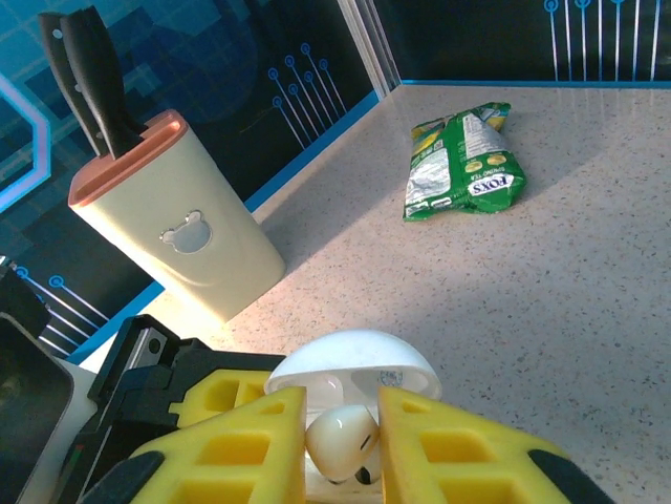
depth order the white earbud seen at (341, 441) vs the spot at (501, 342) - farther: the spot at (501, 342)
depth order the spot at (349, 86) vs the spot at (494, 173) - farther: the spot at (349, 86)
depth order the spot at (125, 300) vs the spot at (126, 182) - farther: the spot at (125, 300)
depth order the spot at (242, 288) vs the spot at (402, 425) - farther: the spot at (242, 288)
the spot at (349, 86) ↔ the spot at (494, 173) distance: 432 mm
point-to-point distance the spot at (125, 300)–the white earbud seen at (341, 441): 642 mm
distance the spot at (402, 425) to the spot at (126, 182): 364 mm
